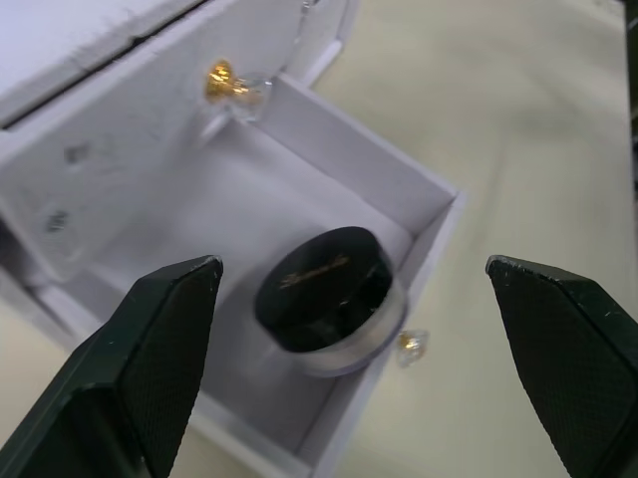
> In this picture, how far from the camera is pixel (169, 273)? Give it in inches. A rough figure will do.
Its depth is about 3 inches.
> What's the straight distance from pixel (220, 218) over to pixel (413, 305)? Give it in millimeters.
104 millimeters or so.
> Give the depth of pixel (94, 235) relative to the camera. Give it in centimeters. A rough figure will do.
About 11 centimeters from the camera.
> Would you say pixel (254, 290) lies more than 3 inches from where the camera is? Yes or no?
Yes.
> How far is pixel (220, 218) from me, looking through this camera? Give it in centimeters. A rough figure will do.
Its depth is about 20 centimeters.
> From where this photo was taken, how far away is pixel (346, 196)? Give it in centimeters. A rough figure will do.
Somewhere near 22 centimeters.
